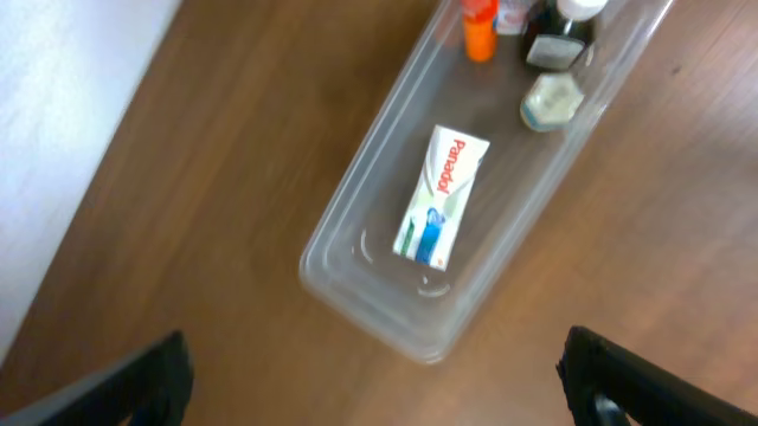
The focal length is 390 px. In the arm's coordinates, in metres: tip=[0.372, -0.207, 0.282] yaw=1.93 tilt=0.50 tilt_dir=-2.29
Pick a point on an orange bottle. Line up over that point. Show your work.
Orange bottle: pixel (482, 28)
Going straight down, the gripper lands at: (450, 247)
Gap right in the image: about 0.026 m
Gap up in the image: about 0.174 m
Image right, in the arm's axes = (cos(yaw), sin(yaw)) = (cos(1.93), sin(1.93)) = (-0.352, 0.936)
Image up, in the arm's axes = (-sin(yaw), cos(yaw)) = (-0.936, -0.352)
Move = gap right * image right + gap up * image up = 0.026 * (-0.352, 0.936) + 0.174 * (-0.936, -0.352) = (-0.172, -0.037) m
Goal = tip + move = (0.372, -0.207) + (-0.172, -0.037) = (0.200, -0.244) m
Distance to move = sqrt((-0.172)^2 + (-0.037)^2) = 0.176 m
Already lined up (within 0.02 m)? 0.176 >= 0.02, so no
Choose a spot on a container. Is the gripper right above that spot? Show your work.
Container: pixel (411, 302)
Going straight down, the gripper lands at: (450, 247)
Gap right in the image: about -0.040 m
Gap up in the image: about -0.061 m
Image right, in the arm's axes = (cos(yaw), sin(yaw)) = (cos(1.93), sin(1.93)) = (-0.352, 0.936)
Image up, in the arm's axes = (-sin(yaw), cos(yaw)) = (-0.936, -0.352)
Move = gap right * image right + gap up * image up = -0.040 * (-0.352, 0.936) + (-0.061) * (-0.936, -0.352) = (0.071, -0.016) m
Goal = tip + move = (0.372, -0.207) + (0.071, -0.016) = (0.443, -0.223) m
Distance to move = sqrt(0.071^2 + (-0.016)^2) = 0.073 m
Lined up (within 0.02 m)? 0.073 >= 0.02, so no
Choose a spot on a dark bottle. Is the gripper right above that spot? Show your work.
Dark bottle: pixel (559, 31)
Going straight down, the gripper lands at: (450, 247)
Gap right in the image: about 0.081 m
Gap up in the image: about 0.166 m
Image right, in the arm's axes = (cos(yaw), sin(yaw)) = (cos(1.93), sin(1.93)) = (-0.352, 0.936)
Image up, in the arm's axes = (-sin(yaw), cos(yaw)) = (-0.936, -0.352)
Move = gap right * image right + gap up * image up = 0.081 * (-0.352, 0.936) + 0.166 * (-0.936, -0.352) = (-0.184, 0.017) m
Goal = tip + move = (0.372, -0.207) + (-0.184, 0.017) = (0.188, -0.190) m
Distance to move = sqrt((-0.184)^2 + 0.017^2) = 0.185 m
Lined up (within 0.02 m)? 0.185 >= 0.02, so no
